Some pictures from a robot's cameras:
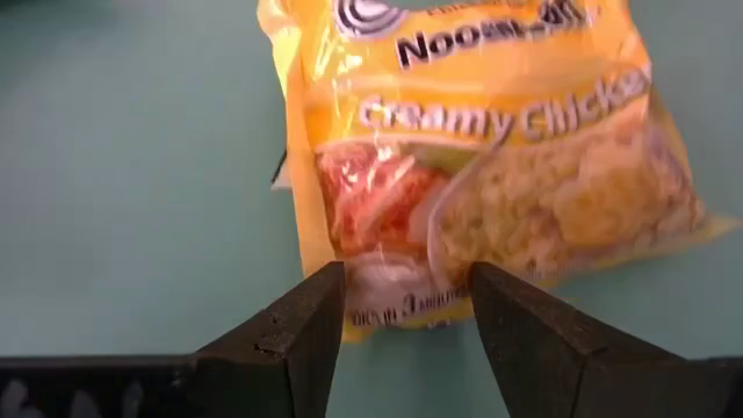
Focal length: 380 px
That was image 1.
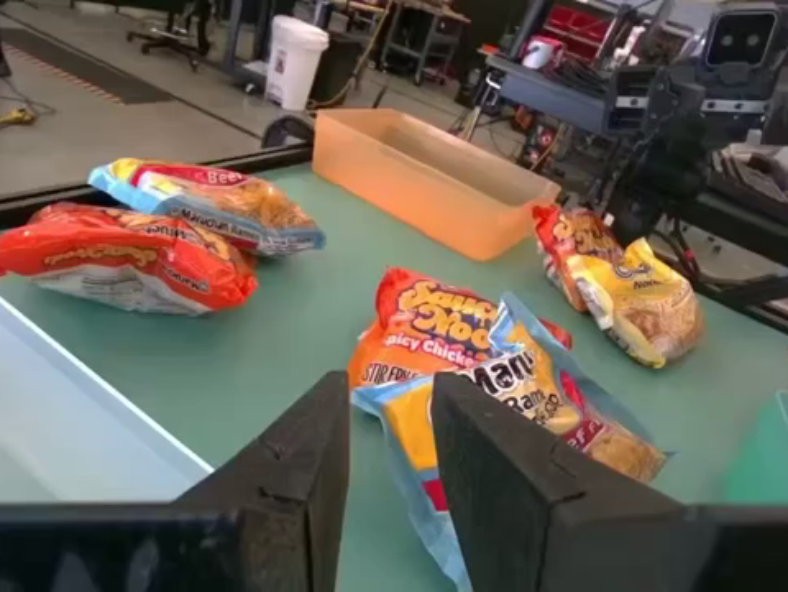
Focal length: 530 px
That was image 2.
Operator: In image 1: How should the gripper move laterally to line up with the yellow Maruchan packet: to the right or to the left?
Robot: right
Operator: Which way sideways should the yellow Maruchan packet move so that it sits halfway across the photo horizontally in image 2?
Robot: left
